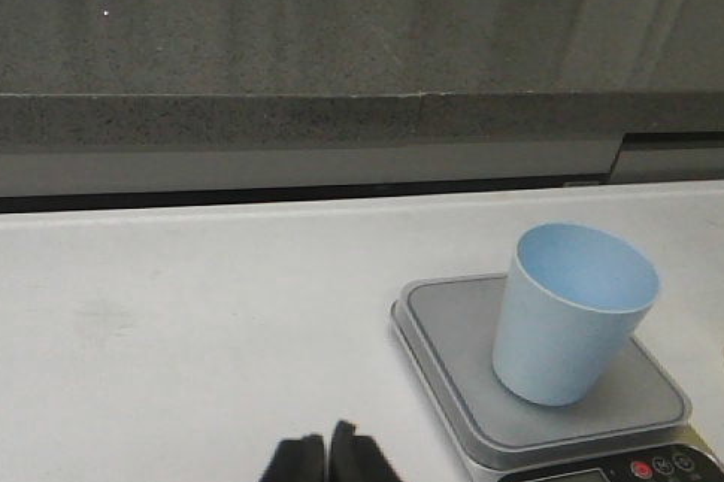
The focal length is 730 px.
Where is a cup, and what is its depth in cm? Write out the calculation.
Position in the image: (581, 288)
Edges: (542, 404), (600, 231)
Span in the image = √((600 - 542)² + (404 - 231)²) = 182 px
Actual span ≈ 10.0 cm
Depth = focal length · actual span / span in the image = 730 · 10.0 / 182 = 40.1 cm
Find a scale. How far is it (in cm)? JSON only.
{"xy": [603, 472], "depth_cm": 40.4}
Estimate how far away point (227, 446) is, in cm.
41.5
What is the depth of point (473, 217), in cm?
63.1
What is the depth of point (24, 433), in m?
0.407
